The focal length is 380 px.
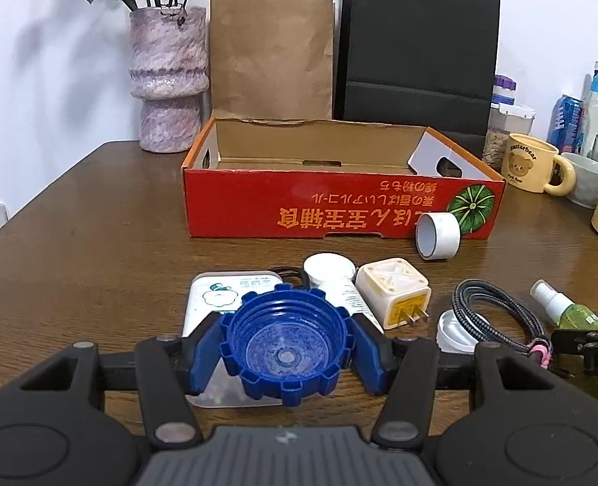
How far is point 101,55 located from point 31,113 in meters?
0.219

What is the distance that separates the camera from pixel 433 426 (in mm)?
193

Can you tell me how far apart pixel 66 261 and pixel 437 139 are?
501mm

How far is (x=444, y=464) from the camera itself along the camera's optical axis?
5.1 centimetres

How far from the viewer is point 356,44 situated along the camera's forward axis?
51.8 centimetres

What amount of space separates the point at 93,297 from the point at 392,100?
0.503 metres

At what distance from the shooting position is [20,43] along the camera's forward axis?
1.822 feet

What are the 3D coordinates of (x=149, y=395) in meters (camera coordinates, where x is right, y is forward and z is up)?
(-0.031, 0.071, -0.033)

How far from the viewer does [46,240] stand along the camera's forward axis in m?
0.340

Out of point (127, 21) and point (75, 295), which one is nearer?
point (75, 295)

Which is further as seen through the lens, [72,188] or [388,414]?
[72,188]

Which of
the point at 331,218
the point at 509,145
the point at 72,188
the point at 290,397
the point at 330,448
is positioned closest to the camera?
the point at 330,448

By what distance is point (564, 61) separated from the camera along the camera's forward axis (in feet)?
2.024

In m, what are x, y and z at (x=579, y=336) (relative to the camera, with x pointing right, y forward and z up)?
(0.195, 0.205, -0.067)

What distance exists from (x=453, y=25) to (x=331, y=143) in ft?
0.936

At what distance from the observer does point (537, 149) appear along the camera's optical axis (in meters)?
0.517

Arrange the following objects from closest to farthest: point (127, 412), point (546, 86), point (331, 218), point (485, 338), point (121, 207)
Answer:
point (127, 412), point (485, 338), point (331, 218), point (121, 207), point (546, 86)

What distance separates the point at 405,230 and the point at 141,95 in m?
0.442

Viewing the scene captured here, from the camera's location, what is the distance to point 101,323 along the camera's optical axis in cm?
25.1

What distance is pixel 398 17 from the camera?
497 mm

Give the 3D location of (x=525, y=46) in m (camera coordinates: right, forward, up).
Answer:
(0.475, 0.607, 0.400)

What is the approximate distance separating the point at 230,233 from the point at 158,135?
312 millimetres

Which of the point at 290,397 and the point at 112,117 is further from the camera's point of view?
the point at 112,117
